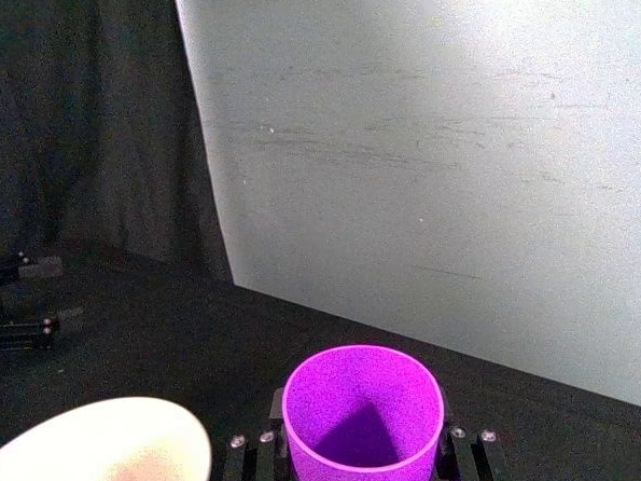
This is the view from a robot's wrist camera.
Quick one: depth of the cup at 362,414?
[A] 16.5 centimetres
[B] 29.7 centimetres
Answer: [A] 16.5 centimetres
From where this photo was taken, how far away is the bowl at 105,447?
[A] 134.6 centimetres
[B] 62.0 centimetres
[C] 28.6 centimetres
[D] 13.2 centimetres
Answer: [C] 28.6 centimetres
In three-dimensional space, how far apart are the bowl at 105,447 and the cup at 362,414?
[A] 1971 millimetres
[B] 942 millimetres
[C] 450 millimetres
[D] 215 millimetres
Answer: [D] 215 millimetres
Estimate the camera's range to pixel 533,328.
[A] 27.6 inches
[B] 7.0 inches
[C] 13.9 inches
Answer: [A] 27.6 inches
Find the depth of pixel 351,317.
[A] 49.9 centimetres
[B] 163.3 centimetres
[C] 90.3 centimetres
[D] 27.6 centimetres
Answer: [C] 90.3 centimetres
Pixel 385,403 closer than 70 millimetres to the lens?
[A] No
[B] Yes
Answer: [A] No
